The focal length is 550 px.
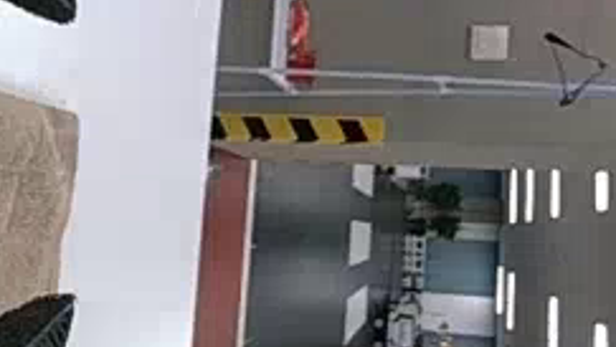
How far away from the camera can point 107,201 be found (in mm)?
355

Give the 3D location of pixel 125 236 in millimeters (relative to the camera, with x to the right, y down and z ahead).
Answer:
(-126, 44, 376)

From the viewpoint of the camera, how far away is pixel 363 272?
26.220ft

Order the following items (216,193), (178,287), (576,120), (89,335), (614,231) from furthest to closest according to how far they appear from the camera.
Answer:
(614,231) → (216,193) → (576,120) → (178,287) → (89,335)

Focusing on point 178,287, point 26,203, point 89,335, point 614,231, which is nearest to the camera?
point 26,203

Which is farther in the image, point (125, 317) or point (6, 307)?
point (125, 317)

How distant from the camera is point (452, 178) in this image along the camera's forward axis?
597.84 inches

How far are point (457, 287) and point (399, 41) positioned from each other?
14117 mm

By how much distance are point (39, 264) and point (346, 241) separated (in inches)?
241.56

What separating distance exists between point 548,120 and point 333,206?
378.0 cm

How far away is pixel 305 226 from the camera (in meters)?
4.502

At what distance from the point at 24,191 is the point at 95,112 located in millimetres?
89

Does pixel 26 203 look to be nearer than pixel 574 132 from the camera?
Yes

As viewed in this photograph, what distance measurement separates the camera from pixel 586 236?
21.519 ft

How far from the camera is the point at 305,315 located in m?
4.630

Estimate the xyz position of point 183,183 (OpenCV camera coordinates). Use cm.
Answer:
(-10.3, 0.8, 45.5)

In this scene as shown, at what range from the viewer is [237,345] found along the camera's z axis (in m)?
3.027

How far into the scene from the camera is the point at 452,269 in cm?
1525.3

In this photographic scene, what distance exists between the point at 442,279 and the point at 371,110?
1406.1cm

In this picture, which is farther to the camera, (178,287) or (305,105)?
(305,105)

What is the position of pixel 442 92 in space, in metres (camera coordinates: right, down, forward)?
(0.446, -0.271, 1.837)

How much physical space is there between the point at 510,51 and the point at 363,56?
523mm

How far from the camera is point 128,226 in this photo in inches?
14.97
